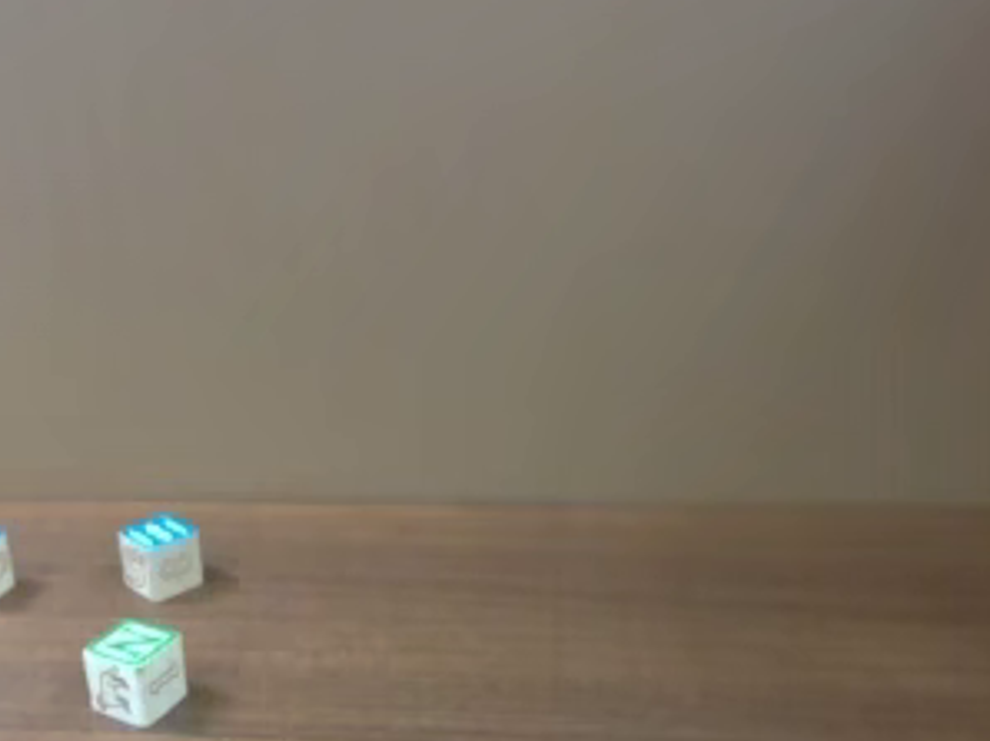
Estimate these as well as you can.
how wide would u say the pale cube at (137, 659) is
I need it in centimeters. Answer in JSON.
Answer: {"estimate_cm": 3.9}
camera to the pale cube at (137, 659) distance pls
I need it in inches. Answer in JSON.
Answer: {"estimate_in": 16.8}
